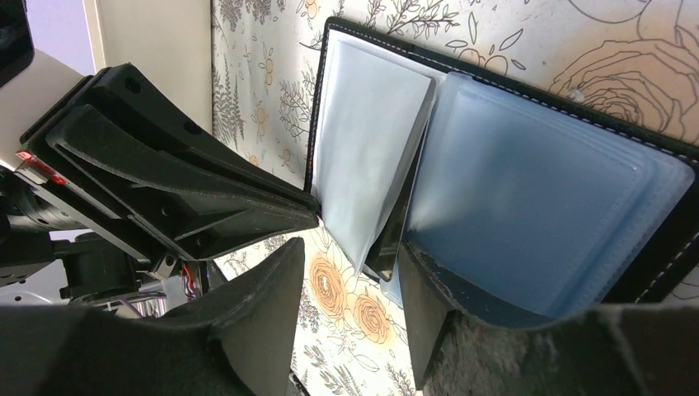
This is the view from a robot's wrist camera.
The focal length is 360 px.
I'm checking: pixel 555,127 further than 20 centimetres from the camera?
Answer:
No
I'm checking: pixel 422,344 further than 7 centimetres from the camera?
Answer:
Yes
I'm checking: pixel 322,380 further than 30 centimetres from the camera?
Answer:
No
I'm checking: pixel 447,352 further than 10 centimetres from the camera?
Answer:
No
